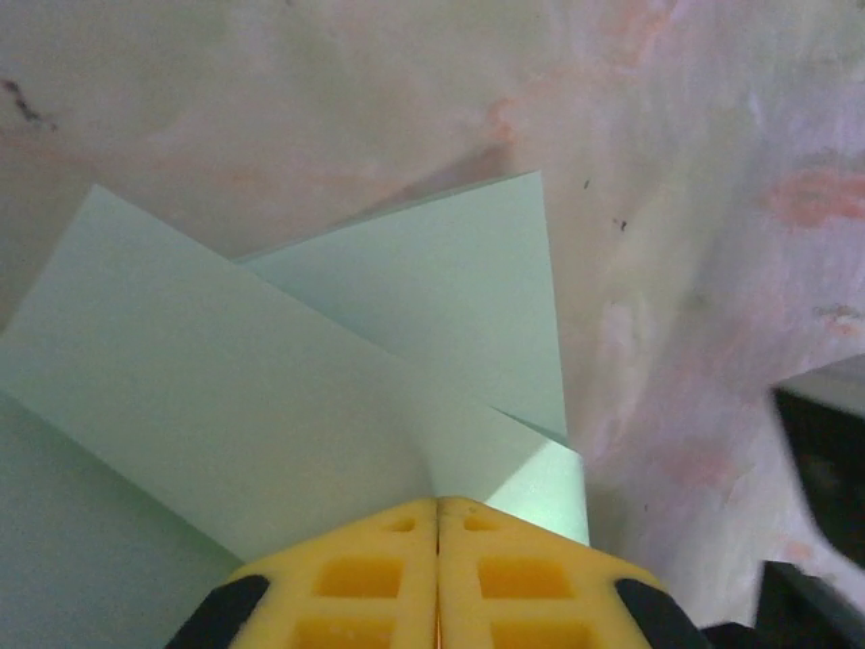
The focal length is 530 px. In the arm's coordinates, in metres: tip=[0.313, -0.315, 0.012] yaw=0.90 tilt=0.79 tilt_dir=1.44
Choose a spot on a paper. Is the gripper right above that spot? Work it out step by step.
Paper: at (272, 391)
Where the gripper would land: (438, 490)
Error right in the image: about -0.031 m
Error up in the image: about 0.024 m
Image right, in the arm's axes = (cos(yaw), sin(yaw)) = (cos(0.90), sin(0.90)) = (0.622, 0.783)
Image up, in the arm's axes = (-sin(yaw), cos(yaw)) = (-0.783, 0.622)
Move = error right * image right + error up * image up = -0.031 * (0.622, 0.783) + 0.024 * (-0.783, 0.622) = (-0.038, -0.009) m
Goal = tip + move = (0.313, -0.315) + (-0.038, -0.009) = (0.275, -0.324) m
Length of the move = sqrt((-0.038)^2 + (-0.009)^2) = 0.039 m
Lined up (within 0.02 m)? 0.039 >= 0.02, so no
